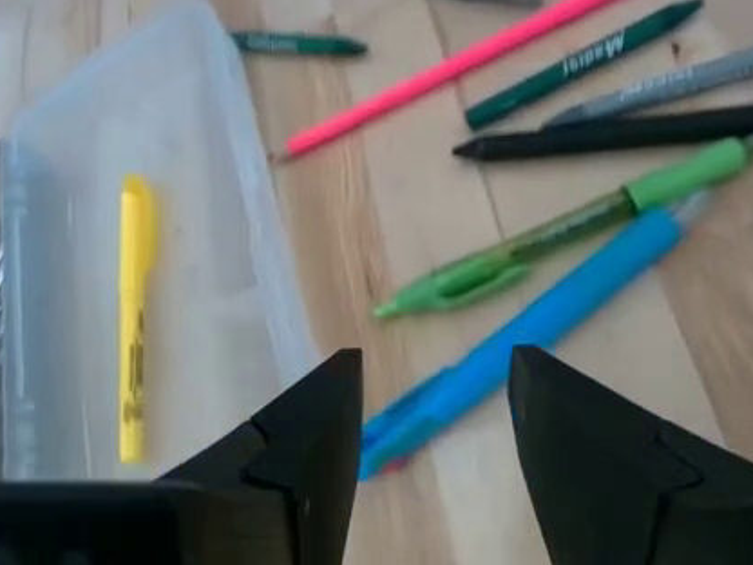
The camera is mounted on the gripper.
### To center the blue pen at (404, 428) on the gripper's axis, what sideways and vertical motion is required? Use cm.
left by 0.4 cm / down by 5.9 cm

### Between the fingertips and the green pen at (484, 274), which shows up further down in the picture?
the fingertips

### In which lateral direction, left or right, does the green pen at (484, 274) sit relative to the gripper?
right

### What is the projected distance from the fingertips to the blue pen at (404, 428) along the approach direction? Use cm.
6.9 cm

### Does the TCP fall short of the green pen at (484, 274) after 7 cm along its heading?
yes

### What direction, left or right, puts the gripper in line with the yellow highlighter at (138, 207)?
left

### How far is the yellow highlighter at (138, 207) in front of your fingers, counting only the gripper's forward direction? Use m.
0.178 m

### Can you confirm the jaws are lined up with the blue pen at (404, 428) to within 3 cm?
no

